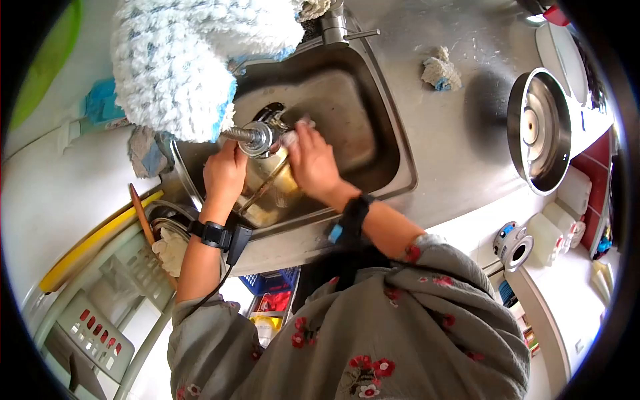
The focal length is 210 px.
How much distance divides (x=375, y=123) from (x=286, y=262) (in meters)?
0.414

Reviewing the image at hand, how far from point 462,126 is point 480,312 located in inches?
13.50

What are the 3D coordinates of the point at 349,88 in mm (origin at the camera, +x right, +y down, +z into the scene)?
(93, -288, 459)

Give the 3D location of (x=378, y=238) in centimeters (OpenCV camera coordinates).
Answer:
(9.9, 5.5, 29.6)

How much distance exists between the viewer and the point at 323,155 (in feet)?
1.166

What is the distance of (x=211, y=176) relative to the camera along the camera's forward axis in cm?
29.0

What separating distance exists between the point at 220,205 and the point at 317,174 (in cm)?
16.1

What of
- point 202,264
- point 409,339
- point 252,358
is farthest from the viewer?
point 202,264

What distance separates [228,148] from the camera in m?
0.293

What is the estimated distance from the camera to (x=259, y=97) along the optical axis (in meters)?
0.516

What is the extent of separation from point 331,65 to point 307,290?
537 millimetres

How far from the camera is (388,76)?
0.943ft

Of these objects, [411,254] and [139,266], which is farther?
[139,266]

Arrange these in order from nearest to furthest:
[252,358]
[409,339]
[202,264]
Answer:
[409,339], [252,358], [202,264]

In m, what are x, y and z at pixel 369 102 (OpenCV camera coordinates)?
(0.142, -0.251, 0.460)

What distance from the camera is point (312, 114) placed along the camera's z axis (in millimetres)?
538

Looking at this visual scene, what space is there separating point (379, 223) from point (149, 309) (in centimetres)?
91.1

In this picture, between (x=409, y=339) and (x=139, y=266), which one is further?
(x=139, y=266)

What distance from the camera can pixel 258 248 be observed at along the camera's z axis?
0.495 m

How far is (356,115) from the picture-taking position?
0.491 metres

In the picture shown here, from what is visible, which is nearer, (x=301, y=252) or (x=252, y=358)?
(x=252, y=358)

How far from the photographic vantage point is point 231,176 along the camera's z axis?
0.292 meters

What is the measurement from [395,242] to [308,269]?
0.250 m
